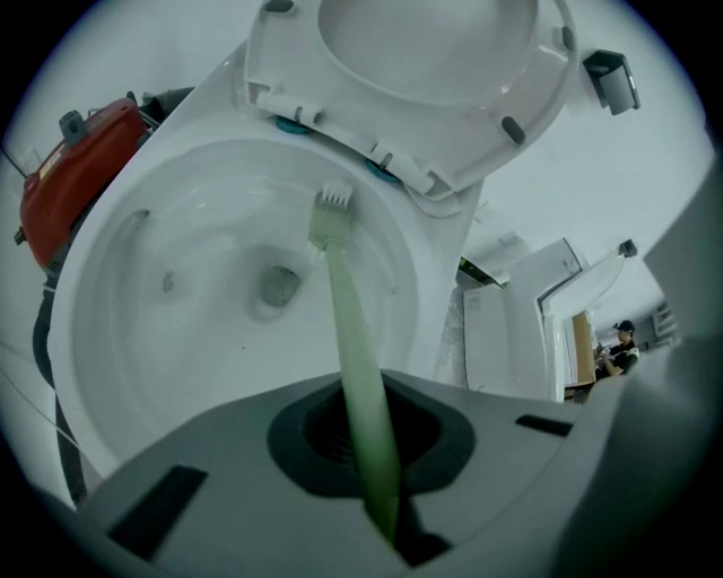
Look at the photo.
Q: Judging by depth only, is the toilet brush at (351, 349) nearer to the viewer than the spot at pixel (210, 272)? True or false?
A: True.
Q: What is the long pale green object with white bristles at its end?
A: It is a cleaning brush.
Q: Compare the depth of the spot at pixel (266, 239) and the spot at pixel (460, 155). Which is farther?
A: The spot at pixel (266, 239).
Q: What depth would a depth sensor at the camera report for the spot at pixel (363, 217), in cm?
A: 23.1 cm.
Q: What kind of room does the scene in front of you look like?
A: A bathroom or restroom
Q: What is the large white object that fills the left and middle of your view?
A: A toilet bowl
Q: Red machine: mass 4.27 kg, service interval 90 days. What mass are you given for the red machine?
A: 4.27 kg
